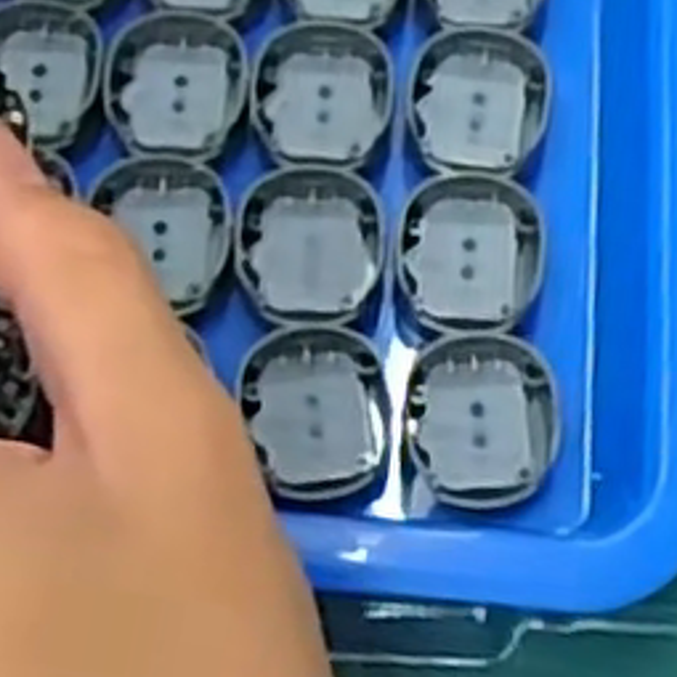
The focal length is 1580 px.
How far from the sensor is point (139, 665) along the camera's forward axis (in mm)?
171

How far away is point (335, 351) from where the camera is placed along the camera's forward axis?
266mm

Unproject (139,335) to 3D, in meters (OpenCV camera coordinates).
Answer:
(-0.024, 0.000, 0.192)

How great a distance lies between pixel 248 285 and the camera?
0.269 meters

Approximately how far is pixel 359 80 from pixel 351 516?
81mm

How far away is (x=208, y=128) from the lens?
0.281 meters

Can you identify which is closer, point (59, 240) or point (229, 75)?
point (59, 240)

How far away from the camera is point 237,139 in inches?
10.98

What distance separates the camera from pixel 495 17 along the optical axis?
0.289m

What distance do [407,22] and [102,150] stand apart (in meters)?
0.061

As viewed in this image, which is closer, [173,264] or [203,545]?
[203,545]

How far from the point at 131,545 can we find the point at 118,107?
4.91 inches

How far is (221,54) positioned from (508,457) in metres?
0.091

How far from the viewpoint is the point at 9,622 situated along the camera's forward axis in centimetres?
16.5

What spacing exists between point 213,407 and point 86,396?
0.049 ft

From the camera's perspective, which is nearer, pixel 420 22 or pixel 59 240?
pixel 59 240

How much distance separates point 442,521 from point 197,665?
0.088 m

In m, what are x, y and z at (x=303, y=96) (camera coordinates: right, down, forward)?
(-0.006, -0.044, 0.283)

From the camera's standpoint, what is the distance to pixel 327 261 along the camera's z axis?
0.271 metres

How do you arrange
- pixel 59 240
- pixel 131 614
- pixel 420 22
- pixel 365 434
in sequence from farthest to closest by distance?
pixel 420 22 → pixel 365 434 → pixel 59 240 → pixel 131 614

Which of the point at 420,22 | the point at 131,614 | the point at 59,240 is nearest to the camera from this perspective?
the point at 131,614

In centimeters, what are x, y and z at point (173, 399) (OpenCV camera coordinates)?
(-1.9, 0.7, 18.9)

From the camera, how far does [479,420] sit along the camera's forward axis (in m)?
0.261
